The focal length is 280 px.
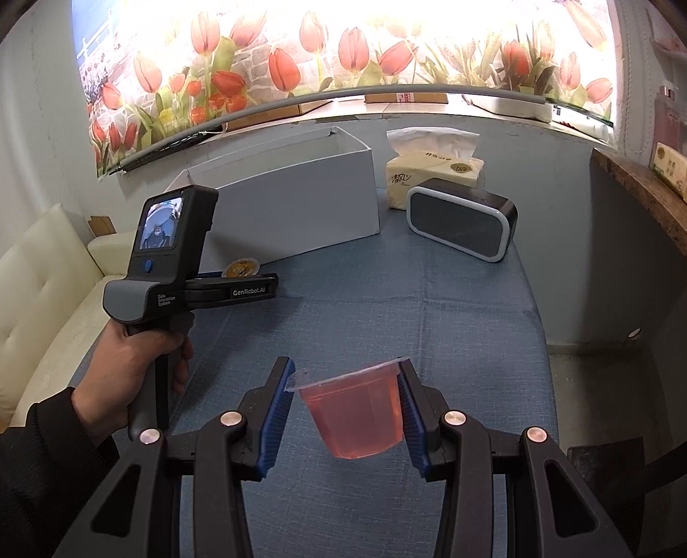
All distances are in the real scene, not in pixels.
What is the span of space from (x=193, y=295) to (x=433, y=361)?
0.654 ft

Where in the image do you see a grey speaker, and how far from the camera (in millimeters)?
(460,223), 308 millimeters

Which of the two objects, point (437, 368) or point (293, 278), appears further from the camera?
point (293, 278)

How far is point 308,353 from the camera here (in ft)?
0.82

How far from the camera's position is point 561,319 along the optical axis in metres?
0.68

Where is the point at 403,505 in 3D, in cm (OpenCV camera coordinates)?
(4.1, 14.9, 14.0)

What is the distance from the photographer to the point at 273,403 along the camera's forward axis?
3.38 inches

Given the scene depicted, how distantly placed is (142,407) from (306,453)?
13.6cm

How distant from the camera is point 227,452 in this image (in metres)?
0.06

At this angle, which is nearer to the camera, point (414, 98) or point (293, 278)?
point (293, 278)

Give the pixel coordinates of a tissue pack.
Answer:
(432,168)

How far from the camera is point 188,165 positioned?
2.175ft

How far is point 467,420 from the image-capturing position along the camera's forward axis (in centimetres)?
7.4

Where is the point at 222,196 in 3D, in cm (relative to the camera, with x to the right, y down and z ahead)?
(-13.8, -9.5, 29.3)

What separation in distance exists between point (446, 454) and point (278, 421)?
0.186 feet

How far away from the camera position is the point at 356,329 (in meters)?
0.26

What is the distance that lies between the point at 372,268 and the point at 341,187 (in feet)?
0.34

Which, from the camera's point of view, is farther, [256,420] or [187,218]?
[187,218]

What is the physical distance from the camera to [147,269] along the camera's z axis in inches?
7.28
